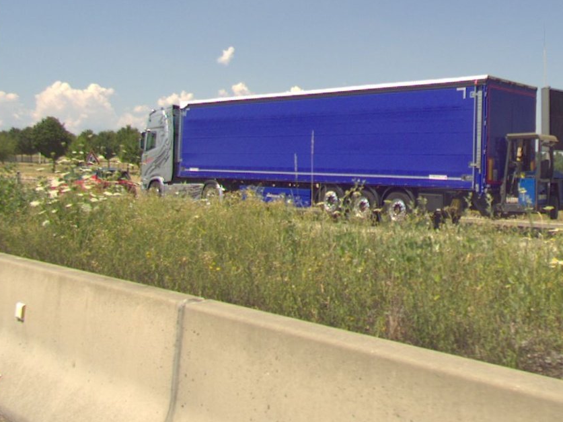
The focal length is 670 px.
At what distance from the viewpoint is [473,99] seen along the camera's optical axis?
15807mm

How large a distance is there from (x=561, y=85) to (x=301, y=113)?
793cm

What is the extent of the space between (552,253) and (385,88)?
7.18m

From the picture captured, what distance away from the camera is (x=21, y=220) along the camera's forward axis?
867 centimetres

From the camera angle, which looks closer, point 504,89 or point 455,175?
point 504,89

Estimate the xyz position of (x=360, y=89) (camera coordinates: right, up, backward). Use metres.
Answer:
(2.28, 3.35, -18.74)

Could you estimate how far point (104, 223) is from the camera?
680 cm

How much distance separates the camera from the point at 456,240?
15268mm

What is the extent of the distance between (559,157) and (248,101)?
35.9ft

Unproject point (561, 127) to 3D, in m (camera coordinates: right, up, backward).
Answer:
(7.24, 2.05, -16.37)

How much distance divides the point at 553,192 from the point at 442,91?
12.2 feet

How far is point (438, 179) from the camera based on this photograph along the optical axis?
16.9 meters

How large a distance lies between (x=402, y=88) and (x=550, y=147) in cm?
425

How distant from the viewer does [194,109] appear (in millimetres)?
25037

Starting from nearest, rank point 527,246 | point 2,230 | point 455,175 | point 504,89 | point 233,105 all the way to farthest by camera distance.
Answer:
1. point 2,230
2. point 527,246
3. point 504,89
4. point 455,175
5. point 233,105

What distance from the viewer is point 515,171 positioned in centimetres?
1505

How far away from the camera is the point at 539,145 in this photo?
15.7 meters

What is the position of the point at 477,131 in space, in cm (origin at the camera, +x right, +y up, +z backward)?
(481, 186, -1578)

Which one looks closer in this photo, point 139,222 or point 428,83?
point 139,222

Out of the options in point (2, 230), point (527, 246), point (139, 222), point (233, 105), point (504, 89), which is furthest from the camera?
point (233, 105)

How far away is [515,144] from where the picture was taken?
14921 millimetres

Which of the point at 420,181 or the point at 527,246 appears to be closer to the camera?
the point at 527,246

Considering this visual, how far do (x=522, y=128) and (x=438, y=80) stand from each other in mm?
2618
